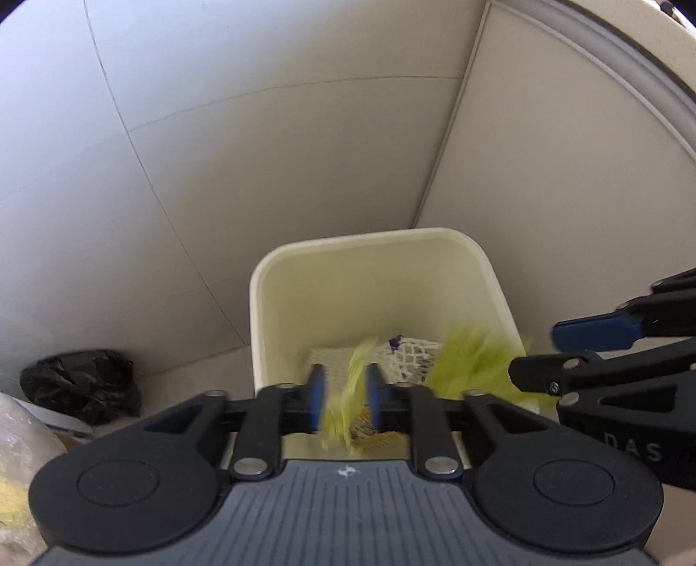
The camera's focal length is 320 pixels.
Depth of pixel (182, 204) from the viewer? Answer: around 12.5 inches
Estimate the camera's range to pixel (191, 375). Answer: around 26.5 inches
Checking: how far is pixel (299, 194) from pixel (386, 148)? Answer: around 4.9 inches
